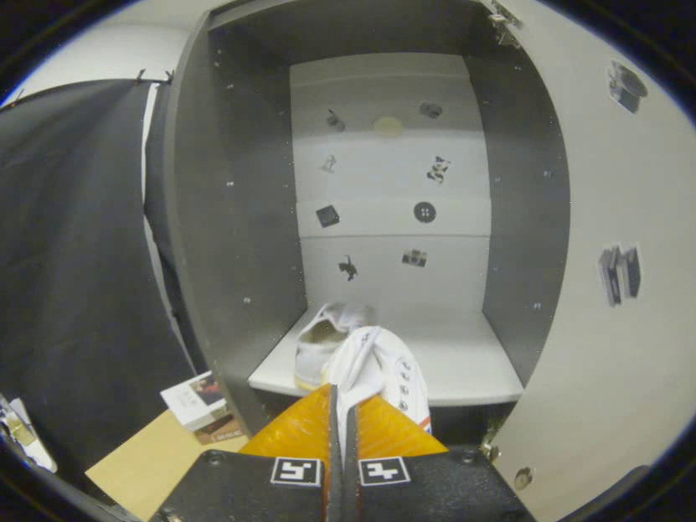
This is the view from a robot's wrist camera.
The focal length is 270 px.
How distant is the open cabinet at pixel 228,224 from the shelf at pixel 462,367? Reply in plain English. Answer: The distance is about 35.3 cm.
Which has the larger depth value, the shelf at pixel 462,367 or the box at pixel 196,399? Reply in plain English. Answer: The box.
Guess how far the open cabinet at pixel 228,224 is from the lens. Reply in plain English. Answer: The camera is 28.7 cm from the open cabinet at pixel 228,224.
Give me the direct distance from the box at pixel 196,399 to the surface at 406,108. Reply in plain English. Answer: Roughly 81.1 cm.
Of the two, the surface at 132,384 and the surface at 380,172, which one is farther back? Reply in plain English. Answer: the surface at 132,384
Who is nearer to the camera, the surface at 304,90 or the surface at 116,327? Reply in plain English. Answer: The surface at 304,90 is the nearer one.
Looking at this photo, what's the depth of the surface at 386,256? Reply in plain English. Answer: 47.6 cm or so.
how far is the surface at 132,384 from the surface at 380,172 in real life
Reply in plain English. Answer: ~109.1 cm
